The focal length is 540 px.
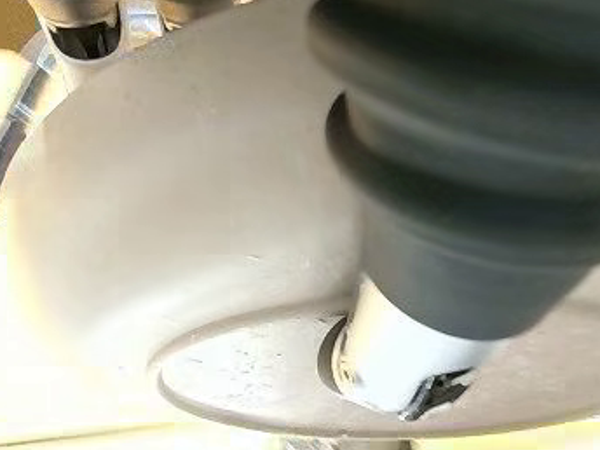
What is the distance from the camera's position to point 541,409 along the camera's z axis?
17.3 centimetres

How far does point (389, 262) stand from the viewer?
0.247ft

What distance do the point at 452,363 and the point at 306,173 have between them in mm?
41

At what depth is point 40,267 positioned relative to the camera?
10.3 cm

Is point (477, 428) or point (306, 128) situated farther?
point (477, 428)

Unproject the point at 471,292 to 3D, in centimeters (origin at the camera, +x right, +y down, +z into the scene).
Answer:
(2.1, 0.9, 7.1)

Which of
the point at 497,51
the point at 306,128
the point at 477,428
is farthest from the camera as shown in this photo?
the point at 477,428

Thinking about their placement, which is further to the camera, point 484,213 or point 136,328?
point 136,328

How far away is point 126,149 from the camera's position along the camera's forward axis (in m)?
0.083

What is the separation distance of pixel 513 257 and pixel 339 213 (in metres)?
0.025

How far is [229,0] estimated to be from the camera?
0.087 m

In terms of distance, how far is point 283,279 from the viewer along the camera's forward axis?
0.087 meters

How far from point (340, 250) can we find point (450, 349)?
0.89 inches

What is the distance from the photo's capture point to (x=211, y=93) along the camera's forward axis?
0.252 feet

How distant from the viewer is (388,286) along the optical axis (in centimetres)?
8.0

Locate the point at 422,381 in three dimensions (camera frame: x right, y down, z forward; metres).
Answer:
(0.021, 0.028, 0.097)

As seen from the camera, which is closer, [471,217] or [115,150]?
[471,217]

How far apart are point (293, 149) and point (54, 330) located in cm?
6.7

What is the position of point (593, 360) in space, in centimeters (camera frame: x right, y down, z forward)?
(6.9, 3.2, 13.6)

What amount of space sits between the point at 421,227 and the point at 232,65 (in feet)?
0.112

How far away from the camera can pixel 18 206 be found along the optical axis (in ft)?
0.350

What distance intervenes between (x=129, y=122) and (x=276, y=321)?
1.76 inches

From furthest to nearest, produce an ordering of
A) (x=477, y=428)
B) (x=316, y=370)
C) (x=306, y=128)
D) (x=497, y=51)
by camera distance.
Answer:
(x=477, y=428) → (x=316, y=370) → (x=306, y=128) → (x=497, y=51)
